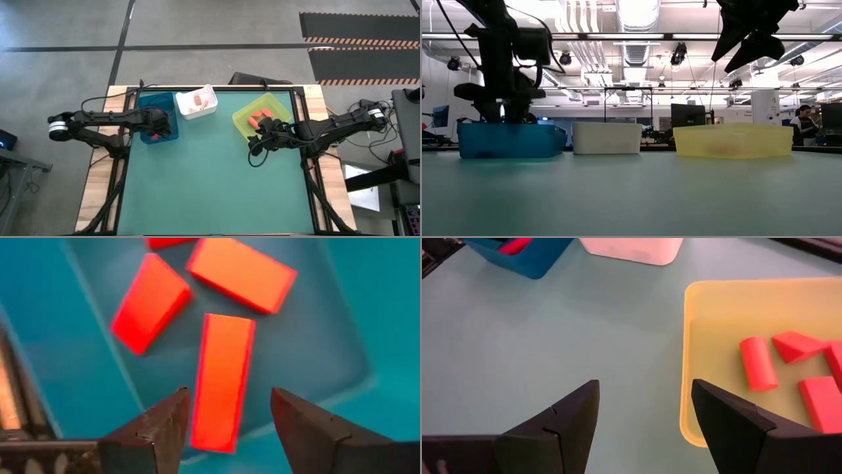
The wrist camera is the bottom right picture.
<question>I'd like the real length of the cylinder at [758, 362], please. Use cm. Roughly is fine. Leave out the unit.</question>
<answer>7</answer>
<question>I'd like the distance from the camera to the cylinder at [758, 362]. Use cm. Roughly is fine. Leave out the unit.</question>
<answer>25</answer>
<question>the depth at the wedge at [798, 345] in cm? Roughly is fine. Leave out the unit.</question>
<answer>25</answer>
